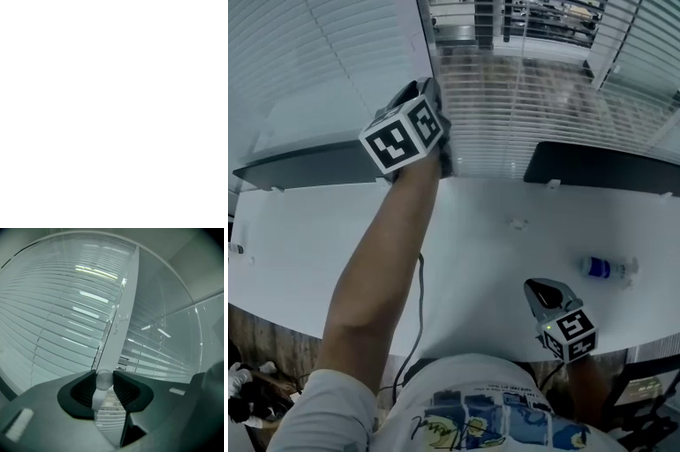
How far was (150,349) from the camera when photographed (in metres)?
0.21

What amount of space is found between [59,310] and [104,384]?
19.7 cm

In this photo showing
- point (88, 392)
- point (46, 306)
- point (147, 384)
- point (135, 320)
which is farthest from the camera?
point (135, 320)

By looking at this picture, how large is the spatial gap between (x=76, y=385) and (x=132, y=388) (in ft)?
0.21

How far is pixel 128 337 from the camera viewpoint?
190mm

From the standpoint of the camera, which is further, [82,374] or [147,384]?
[82,374]

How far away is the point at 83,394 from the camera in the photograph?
71mm

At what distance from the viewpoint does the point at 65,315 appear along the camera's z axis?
13.2 centimetres

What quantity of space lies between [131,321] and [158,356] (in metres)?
0.17

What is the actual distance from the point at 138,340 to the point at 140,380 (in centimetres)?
14.6

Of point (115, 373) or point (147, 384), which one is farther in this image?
point (115, 373)

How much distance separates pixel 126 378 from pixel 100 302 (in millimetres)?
181

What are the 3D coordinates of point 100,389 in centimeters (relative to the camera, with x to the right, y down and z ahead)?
(-2.0, 9.8, 11.1)

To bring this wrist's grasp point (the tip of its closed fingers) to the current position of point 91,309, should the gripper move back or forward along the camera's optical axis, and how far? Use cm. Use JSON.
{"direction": "forward", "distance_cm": 4.4}

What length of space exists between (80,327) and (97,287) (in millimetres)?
136

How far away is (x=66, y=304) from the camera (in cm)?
13.4

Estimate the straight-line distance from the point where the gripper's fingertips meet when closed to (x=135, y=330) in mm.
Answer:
145

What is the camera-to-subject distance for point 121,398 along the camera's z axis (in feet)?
0.29

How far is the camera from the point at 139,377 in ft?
0.27

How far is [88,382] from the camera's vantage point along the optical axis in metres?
0.09

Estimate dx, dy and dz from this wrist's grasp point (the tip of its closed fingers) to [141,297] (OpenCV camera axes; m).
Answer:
(0.127, -0.219, 0.117)

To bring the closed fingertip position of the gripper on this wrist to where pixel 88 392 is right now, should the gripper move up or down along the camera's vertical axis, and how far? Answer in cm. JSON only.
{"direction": "down", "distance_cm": 3.3}

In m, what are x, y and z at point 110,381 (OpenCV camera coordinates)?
(-0.002, 0.076, 0.110)

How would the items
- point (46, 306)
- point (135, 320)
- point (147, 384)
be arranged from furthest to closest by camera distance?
point (135, 320), point (46, 306), point (147, 384)

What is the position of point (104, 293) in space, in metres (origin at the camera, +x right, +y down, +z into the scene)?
(-0.018, -0.137, 0.170)

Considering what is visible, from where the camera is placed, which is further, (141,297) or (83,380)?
(141,297)

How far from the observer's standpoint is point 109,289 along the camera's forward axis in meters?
0.17
